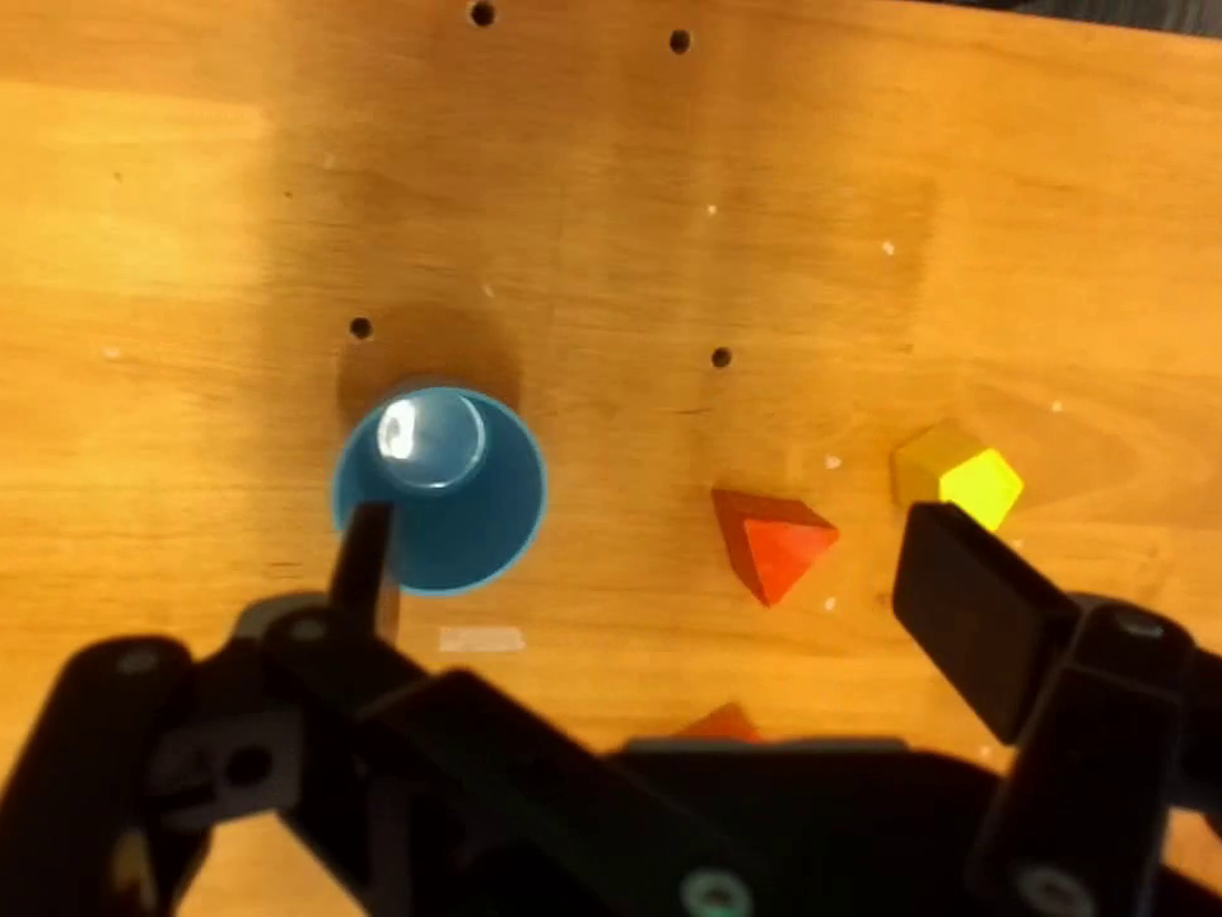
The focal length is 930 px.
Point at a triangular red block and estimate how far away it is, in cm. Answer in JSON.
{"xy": [783, 549], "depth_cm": 41.8}
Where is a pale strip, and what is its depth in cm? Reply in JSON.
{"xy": [483, 637], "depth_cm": 44.7}
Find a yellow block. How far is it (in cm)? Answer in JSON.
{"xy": [951, 482], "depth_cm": 42.7}
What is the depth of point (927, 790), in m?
0.092
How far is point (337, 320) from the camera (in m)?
0.400
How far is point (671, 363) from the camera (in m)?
0.420
